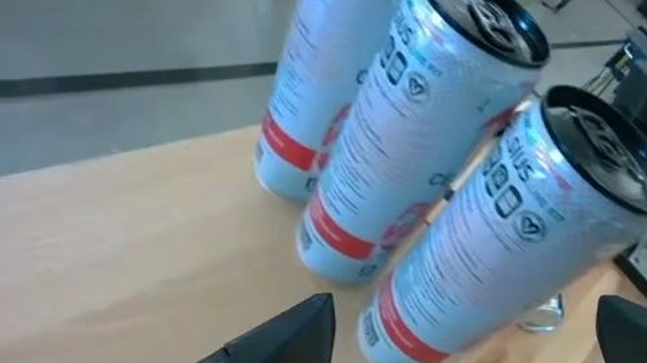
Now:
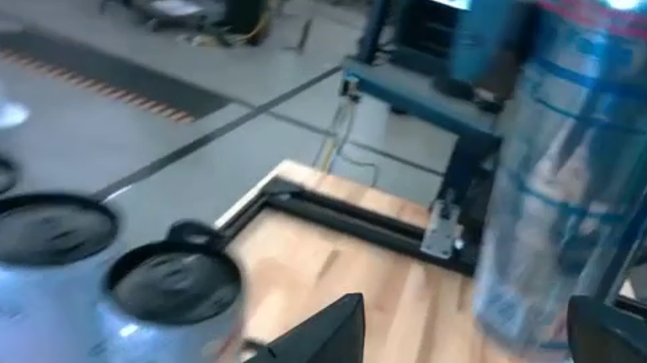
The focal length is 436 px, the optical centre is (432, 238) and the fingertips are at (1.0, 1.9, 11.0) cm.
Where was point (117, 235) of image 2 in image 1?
[544, 62]
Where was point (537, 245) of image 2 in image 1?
out of view
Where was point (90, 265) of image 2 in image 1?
[516, 79]
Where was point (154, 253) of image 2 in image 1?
[583, 102]
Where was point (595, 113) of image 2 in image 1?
out of view
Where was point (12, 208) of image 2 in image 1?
out of view
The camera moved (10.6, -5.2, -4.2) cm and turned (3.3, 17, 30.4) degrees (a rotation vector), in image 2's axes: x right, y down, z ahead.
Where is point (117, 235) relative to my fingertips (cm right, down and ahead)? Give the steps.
Match in image 1: (544, 62)
Lens distortion: small
With the camera's turn undone = (544, 62) rotated by (-3.3, -17, -30.4) degrees = (322, 92)
Parallax in x = 322 - 117 = 205 px
Pixels from centre = 322 - 432 = -110 px
Depth = (focal length * move right - pixels from centre * move ahead) / parallax = (436 * 10.6 - (-110) * (-4.2)) / 205 = (4621.6 - 462) / 205 = 4159.6 / 205 = 20.3 cm
Right of the camera ~ -14.9 cm
Down from the camera ~ -0.2 cm
Offset = (right, down, depth) - fingertips = (-14.9, -0.2, 20.3) - (1.0, 1.9, 11.0) = (-15.9, -2.1, 9.3) cm
Between the fingers? no
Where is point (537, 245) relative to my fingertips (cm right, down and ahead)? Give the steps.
Match in image 1: out of view, so can't triangulate
Depth by eye ~ 13.8 cm
Right of the camera = (x - centre x) * depth / focal length = (537 - 432) * 13.8 / 436 = 3.3 cm
Down from the camera = (y - centre y) * depth / focal length = (245 - 238) * 13.8 / 436 = 0.2 cm
Offset = (right, down, depth) - fingertips = (3.3, 0.2, 13.8) - (1.0, 1.9, 11.0) = (2.3, -1.7, 2.8) cm
Between the fingers? no
